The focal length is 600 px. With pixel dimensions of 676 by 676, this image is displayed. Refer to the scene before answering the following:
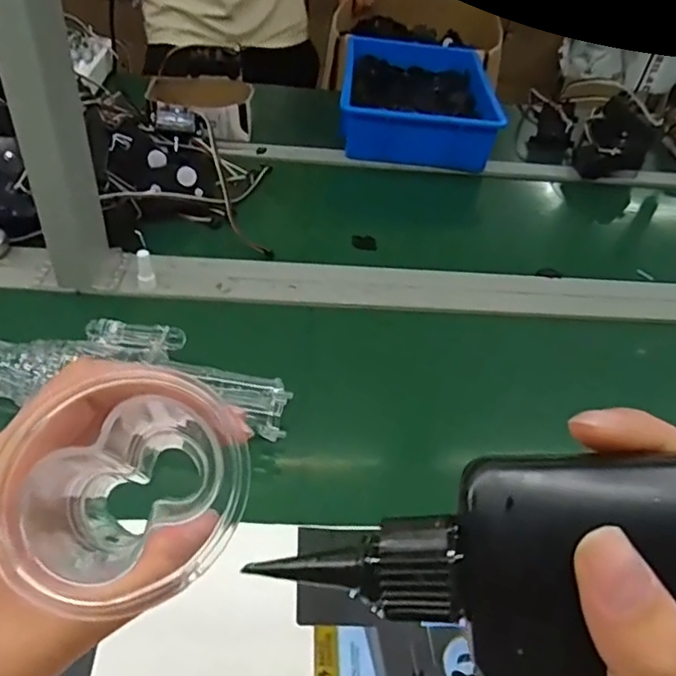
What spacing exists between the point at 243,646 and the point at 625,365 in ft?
1.855

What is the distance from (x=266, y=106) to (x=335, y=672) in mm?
1383

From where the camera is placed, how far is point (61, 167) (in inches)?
23.94

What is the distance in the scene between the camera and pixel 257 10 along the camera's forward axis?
1447mm

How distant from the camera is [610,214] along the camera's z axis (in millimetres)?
1185

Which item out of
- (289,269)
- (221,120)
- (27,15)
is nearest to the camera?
(27,15)

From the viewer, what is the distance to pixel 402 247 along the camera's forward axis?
109.8 cm

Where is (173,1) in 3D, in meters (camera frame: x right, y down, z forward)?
(-0.387, -0.795, 1.408)

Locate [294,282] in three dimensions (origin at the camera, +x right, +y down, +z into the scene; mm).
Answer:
(-56, -71, 764)

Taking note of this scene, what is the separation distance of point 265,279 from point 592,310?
0.424m

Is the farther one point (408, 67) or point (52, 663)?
point (408, 67)

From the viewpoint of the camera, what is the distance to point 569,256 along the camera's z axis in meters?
1.194

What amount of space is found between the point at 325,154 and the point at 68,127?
50.6 cm

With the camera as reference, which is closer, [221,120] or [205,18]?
[221,120]

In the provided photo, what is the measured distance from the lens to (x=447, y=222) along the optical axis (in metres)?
1.087

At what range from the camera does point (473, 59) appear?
124.2cm

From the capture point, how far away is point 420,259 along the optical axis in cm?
111.0

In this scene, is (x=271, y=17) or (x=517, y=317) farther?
(x=271, y=17)

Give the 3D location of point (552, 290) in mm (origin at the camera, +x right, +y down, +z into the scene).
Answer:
(290, -64, 810)

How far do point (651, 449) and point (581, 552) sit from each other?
1.42 inches

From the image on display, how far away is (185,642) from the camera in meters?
0.432

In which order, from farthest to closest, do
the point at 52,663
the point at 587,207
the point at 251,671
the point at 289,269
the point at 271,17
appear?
1. the point at 271,17
2. the point at 587,207
3. the point at 289,269
4. the point at 251,671
5. the point at 52,663

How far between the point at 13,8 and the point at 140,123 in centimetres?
38.8
